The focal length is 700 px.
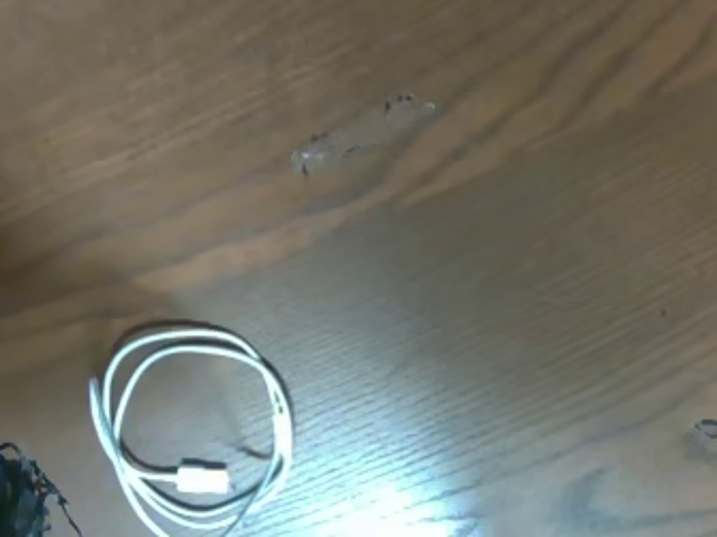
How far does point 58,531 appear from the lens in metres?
0.399

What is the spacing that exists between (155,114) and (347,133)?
4.06 inches

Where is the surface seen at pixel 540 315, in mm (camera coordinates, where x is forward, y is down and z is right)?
(381, 26, 100)

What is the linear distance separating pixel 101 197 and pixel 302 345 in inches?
5.32

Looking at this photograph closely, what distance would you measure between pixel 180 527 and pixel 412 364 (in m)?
0.162

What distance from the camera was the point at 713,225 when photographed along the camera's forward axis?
374 millimetres

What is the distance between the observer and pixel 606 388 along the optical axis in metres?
0.385

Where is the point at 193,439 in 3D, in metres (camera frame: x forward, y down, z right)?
(0.392, 0.096, -0.092)

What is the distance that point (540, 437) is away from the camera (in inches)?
15.30

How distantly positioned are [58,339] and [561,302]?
278 mm

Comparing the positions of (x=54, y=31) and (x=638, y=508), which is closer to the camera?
(x=54, y=31)

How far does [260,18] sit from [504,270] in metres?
0.187

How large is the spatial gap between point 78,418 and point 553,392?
266 mm

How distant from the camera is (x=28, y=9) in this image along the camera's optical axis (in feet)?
1.203

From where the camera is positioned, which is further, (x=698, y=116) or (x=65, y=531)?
(x=65, y=531)

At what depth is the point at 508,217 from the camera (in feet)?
1.230

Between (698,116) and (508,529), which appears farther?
(508,529)

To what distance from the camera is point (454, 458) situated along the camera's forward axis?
39.1cm

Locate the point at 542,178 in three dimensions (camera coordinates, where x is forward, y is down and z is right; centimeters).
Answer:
(37.2, -4.8, 9.9)

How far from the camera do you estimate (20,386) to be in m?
0.390

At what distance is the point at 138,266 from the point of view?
381 millimetres
